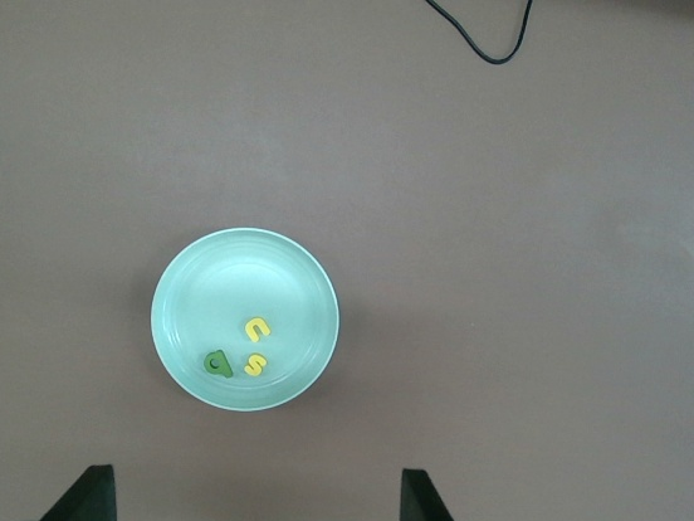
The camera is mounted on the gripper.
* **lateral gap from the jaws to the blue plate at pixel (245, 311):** left 4.0 cm
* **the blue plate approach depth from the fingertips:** 37.6 cm
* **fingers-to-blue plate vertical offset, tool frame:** up 0.8 cm
